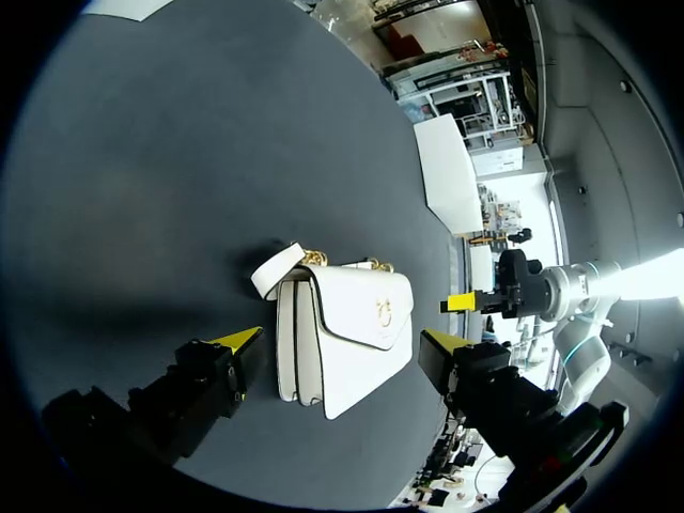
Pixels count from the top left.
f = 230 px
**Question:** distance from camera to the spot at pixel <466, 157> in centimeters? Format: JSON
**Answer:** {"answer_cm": 57.8}

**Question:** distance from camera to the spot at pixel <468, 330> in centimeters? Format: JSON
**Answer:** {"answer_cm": 114.3}

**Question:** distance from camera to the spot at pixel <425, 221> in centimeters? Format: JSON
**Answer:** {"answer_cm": 59.7}

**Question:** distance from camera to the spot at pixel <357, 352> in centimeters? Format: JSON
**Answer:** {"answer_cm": 20.5}

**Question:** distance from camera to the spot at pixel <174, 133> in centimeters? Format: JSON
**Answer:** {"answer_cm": 13.2}

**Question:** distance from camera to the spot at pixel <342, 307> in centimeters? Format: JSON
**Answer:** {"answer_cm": 19.8}

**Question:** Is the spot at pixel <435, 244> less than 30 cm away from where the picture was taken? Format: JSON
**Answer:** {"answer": false}

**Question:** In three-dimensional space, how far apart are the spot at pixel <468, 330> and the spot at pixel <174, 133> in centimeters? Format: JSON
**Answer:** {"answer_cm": 146.3}

